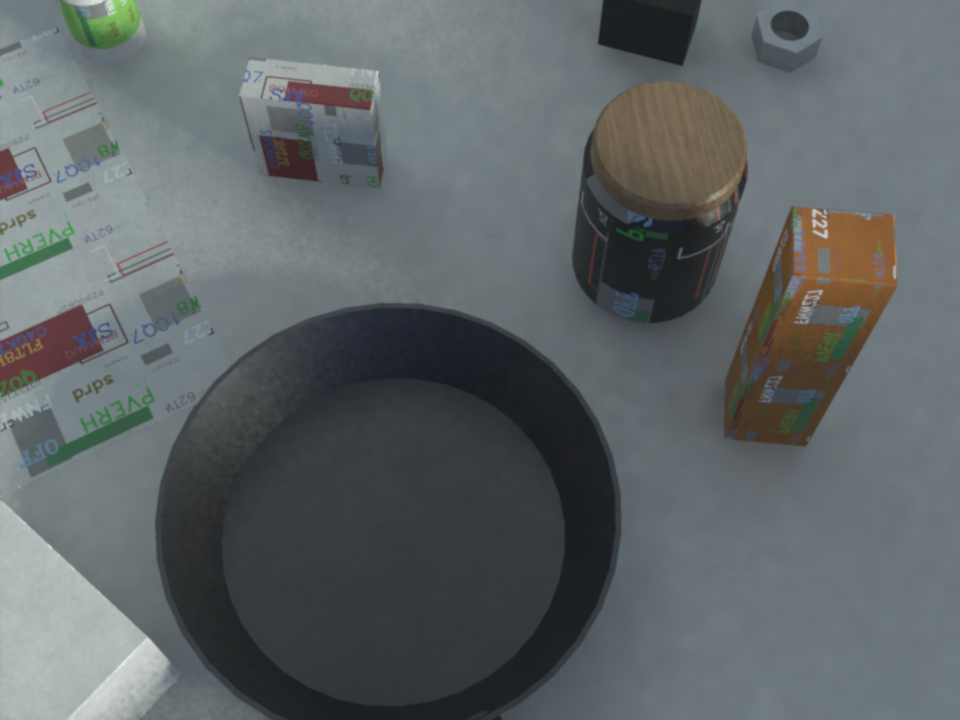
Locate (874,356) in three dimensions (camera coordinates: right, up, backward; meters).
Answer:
(0.229, 0.002, -0.775)

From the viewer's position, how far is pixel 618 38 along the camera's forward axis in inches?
34.03

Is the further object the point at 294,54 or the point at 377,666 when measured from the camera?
the point at 294,54

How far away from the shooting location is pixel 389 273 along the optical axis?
2.624ft

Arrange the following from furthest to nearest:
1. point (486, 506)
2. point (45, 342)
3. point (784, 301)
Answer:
point (45, 342), point (486, 506), point (784, 301)

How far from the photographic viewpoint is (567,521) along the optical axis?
28.50 inches

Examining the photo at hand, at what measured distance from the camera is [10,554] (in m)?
0.643

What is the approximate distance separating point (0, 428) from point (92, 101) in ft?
0.751

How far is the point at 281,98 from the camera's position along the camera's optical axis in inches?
29.79

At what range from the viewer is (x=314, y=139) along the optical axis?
2.583ft

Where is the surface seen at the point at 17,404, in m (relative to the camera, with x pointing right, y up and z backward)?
(-0.264, -0.025, -0.762)

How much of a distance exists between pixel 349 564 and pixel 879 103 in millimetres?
448

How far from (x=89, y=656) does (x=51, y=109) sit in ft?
1.276

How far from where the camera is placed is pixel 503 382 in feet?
2.448

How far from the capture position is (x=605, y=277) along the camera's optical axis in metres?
0.751

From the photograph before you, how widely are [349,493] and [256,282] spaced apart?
149 millimetres

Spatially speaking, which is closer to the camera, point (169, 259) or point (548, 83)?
point (169, 259)
